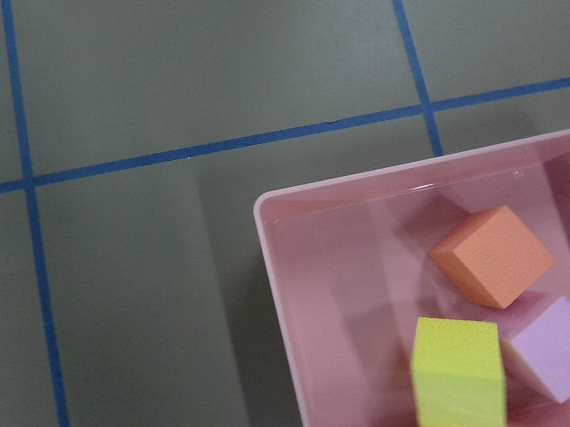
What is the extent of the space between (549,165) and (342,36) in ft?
0.80

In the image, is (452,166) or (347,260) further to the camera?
(347,260)

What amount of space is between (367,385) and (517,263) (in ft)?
0.56

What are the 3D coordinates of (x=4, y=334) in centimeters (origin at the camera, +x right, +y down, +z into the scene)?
(-26.8, 11.5, 39.3)

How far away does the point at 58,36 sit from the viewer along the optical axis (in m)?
0.43

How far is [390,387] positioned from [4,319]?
373 mm

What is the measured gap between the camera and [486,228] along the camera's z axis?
33.9 cm

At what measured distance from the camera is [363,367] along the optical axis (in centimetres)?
38.7

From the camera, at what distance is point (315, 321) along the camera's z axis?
39.1cm

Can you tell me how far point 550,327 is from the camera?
1.077 ft

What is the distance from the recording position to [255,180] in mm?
410

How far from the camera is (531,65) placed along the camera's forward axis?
1.389 ft

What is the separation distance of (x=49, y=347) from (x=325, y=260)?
0.905 ft

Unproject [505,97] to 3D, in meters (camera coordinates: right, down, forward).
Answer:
(0.224, -0.120, 0.420)

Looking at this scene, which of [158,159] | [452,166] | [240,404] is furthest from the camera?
[158,159]

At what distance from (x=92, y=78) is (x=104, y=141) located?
68 mm

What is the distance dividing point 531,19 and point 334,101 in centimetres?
22.6

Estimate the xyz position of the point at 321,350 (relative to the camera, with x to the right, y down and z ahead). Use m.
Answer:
(0.035, 0.128, 0.388)

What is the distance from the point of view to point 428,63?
424 millimetres

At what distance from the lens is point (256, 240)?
40.4 cm

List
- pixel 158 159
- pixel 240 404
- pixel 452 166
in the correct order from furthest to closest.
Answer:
1. pixel 158 159
2. pixel 240 404
3. pixel 452 166
